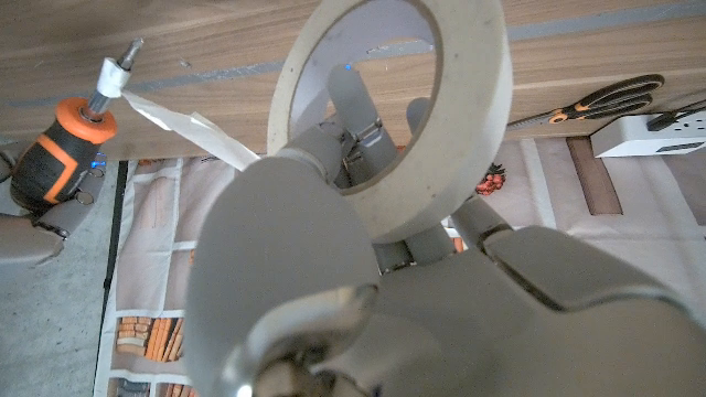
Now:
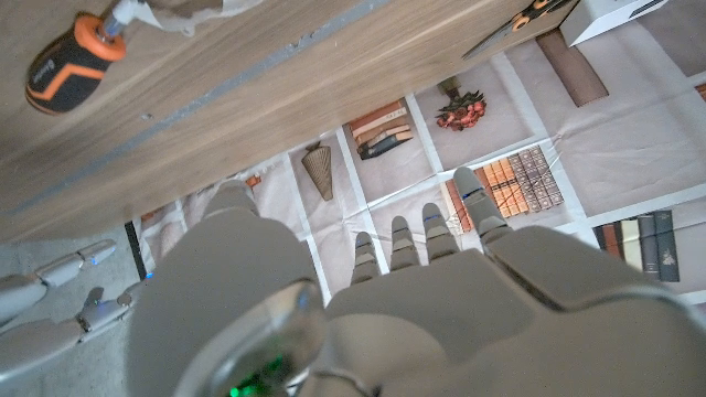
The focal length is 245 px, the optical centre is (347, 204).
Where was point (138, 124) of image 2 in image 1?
[175, 68]
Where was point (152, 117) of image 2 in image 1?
[190, 67]
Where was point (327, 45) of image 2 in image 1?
[378, 66]
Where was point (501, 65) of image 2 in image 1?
[528, 150]
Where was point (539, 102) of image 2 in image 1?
[556, 196]
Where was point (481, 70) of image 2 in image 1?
[509, 147]
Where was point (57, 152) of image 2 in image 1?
[85, 64]
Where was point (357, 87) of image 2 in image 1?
[391, 118]
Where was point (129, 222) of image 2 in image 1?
[125, 161]
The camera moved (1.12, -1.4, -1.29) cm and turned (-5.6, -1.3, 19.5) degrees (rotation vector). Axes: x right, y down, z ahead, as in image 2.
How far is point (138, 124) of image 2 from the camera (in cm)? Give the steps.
Same point in image 1: (175, 68)
Lens distortion: small, but non-square pixels can throw off triangulation
Estimated depth ≈ 35.7 cm
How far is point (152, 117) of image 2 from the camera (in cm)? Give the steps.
Same point in image 1: (190, 67)
Lens distortion: small, but non-square pixels can throw off triangulation
Estimated depth ≈ 35.5 cm
